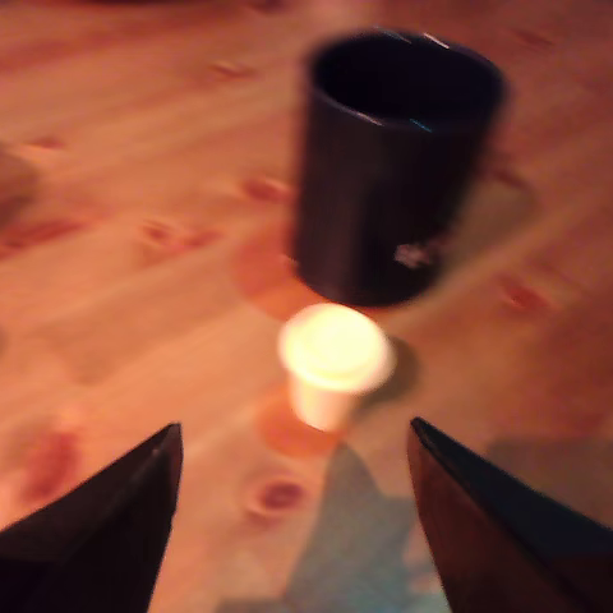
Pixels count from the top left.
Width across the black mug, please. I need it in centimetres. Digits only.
7
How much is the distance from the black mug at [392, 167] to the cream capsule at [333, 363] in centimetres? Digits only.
8
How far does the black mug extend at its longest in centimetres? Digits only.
12
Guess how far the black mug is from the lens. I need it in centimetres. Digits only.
22
